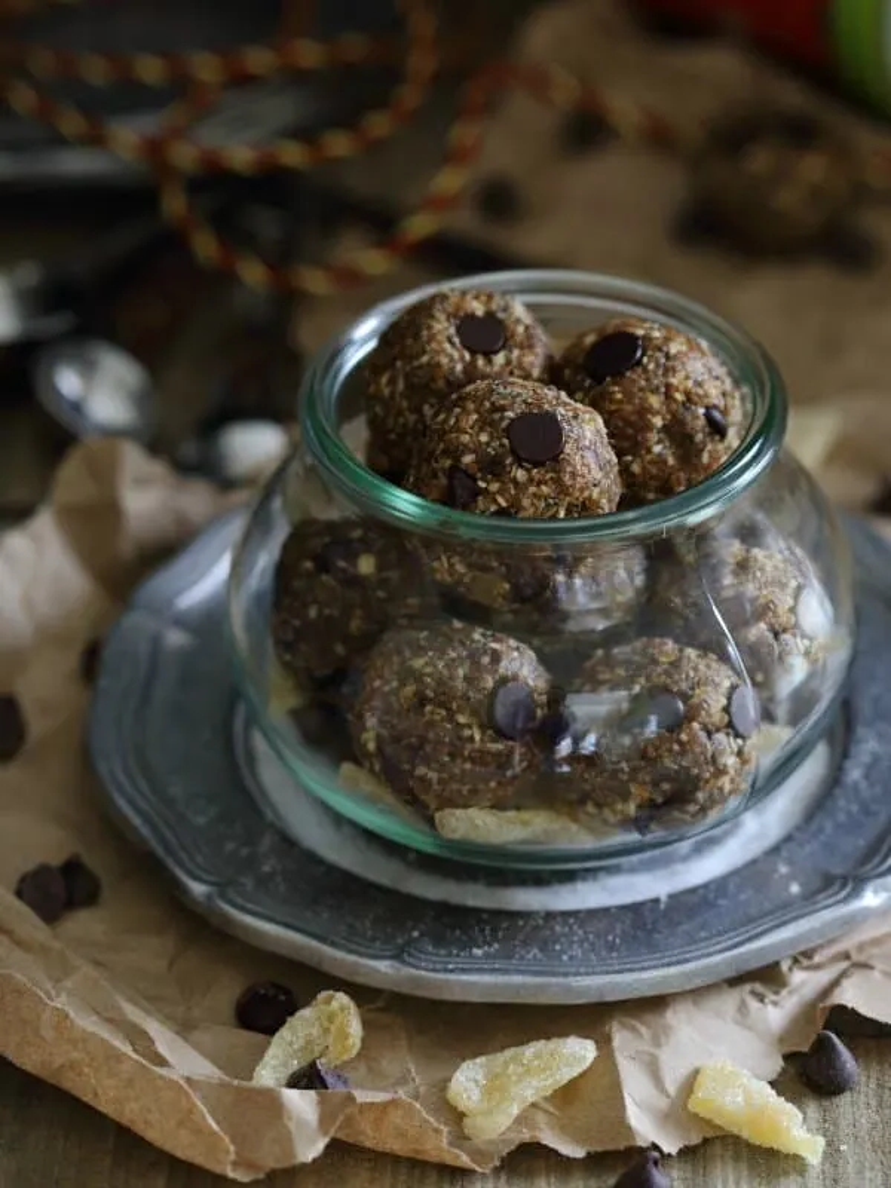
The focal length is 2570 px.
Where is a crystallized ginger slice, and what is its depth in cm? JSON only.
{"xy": [514, 1081], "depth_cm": 44.0}
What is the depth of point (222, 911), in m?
0.465
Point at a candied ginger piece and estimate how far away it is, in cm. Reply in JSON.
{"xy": [508, 826], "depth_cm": 46.0}
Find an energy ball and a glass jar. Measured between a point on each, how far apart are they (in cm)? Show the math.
Energy ball: at (517, 453), depth ~ 44.3 cm
Glass jar: at (542, 627), depth ~ 45.9 cm
Difference in the image plane ~ 3.1 cm
Depth difference = 45.9 - 44.3 = 1.6 cm
Total distance = sqrt(difference in the image plane**2 + depth difference**2) = sqrt(3.1**2 + 1.6**2) = 3.5 cm
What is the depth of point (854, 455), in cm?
61.0
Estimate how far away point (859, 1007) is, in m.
0.456
